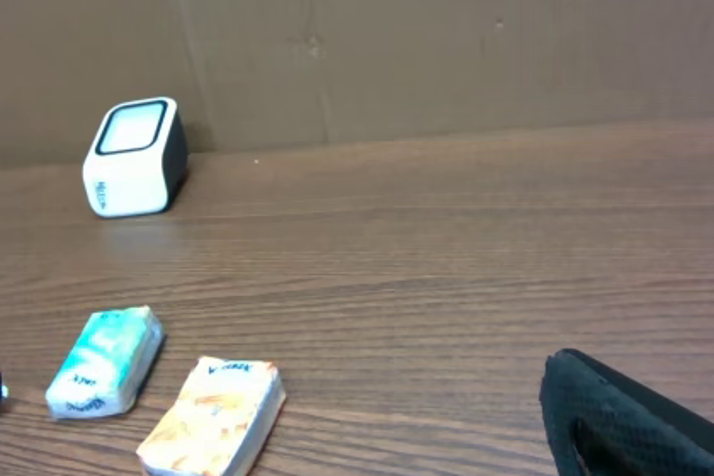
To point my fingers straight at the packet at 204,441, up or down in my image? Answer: down
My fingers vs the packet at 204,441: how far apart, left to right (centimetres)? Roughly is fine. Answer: 4 left
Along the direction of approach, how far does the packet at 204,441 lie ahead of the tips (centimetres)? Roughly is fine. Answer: 13
